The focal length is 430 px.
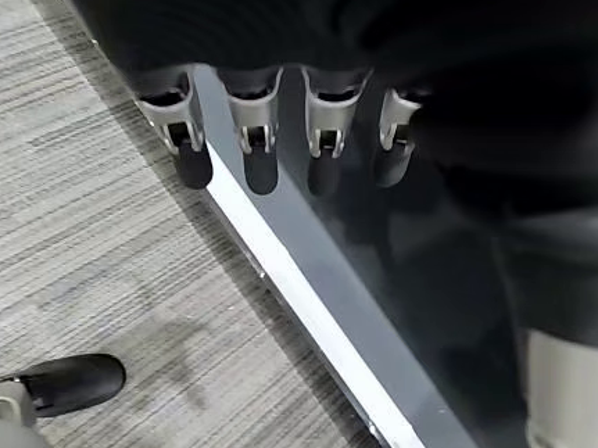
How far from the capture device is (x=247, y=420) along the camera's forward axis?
23.85 inches

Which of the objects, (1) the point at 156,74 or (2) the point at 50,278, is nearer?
(1) the point at 156,74

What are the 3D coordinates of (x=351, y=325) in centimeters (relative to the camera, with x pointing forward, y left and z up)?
(54.2, -6.8, -13.0)

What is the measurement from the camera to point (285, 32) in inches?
2.98

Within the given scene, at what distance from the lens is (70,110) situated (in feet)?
2.217

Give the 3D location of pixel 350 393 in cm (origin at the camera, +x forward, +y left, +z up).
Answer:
(51.8, -6.4, -21.2)

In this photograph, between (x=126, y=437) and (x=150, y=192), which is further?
(x=150, y=192)

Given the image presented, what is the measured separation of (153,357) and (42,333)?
0.138m

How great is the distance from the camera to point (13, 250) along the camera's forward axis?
1.922ft

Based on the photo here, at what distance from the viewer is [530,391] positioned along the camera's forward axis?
61 mm

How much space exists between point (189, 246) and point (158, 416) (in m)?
0.247

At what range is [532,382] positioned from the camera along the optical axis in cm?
6.0

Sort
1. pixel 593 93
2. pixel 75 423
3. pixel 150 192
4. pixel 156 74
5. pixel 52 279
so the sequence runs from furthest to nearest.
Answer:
pixel 150 192, pixel 52 279, pixel 75 423, pixel 156 74, pixel 593 93

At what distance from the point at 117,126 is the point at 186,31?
0.671 metres

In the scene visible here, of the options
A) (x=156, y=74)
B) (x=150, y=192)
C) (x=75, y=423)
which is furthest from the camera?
(x=150, y=192)

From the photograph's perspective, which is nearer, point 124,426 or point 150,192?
point 124,426

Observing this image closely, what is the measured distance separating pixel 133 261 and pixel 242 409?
0.265 m

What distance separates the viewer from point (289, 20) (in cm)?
7.2

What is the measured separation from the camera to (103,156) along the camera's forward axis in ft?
2.197

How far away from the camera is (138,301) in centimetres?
61.4

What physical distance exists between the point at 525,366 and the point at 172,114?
0.120 metres

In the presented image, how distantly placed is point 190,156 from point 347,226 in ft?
1.433

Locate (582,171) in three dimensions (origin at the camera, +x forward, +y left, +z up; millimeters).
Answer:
(46, -30, 5)
